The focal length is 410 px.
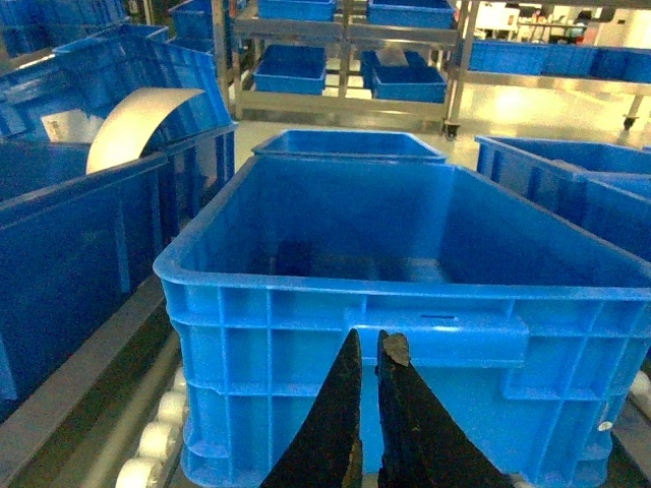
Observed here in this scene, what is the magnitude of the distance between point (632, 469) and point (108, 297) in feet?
1.73

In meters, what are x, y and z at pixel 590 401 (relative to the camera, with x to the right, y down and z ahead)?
(0.166, 0.096, 0.267)

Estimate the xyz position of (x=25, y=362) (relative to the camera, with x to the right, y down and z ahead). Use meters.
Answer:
(-0.262, 0.092, 0.346)

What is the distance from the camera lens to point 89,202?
0.41m

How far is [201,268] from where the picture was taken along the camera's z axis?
284 millimetres

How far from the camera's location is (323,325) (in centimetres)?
22.9

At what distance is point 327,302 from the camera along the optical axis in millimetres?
227

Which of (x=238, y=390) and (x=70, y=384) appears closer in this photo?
(x=238, y=390)

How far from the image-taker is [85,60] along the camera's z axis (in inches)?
23.42

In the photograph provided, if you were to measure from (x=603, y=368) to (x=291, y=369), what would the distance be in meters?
0.19

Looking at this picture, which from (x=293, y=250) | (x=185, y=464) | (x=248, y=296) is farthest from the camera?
(x=293, y=250)

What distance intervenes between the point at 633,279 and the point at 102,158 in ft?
1.97

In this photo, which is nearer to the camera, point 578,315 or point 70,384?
point 578,315

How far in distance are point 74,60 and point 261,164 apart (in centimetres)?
31.0

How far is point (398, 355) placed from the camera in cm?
8.7

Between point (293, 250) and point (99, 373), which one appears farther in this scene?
point (293, 250)

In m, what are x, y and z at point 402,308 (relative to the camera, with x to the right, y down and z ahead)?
(0.037, 0.031, 0.231)

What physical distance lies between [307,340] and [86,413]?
0.22 m

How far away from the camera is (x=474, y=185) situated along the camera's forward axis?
1.782 feet

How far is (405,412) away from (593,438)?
0.973 feet

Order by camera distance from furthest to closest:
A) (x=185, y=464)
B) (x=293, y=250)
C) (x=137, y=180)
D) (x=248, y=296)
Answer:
(x=293, y=250) > (x=137, y=180) > (x=185, y=464) > (x=248, y=296)

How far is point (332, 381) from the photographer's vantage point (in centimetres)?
8.0

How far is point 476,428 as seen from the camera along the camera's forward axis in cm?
27.7
